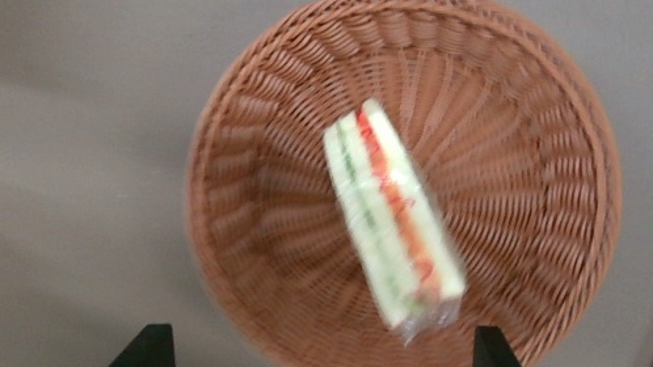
What is the distance between the camera and the sandwich @ <395, 212>, in centimetres? Tell me briefly. 30.1 centimeters or so.
Sanity check: how long is the sandwich @ <395, 212> really, in centimetres? Answer in a sentence. I'd put the sandwich @ <395, 212> at 15.2 centimeters.
Check whether the width of the sandwich @ <395, 212> is under 3 centimeters. no
Does the basket @ <519, 72> fit in 20 centimeters of space side to side? no
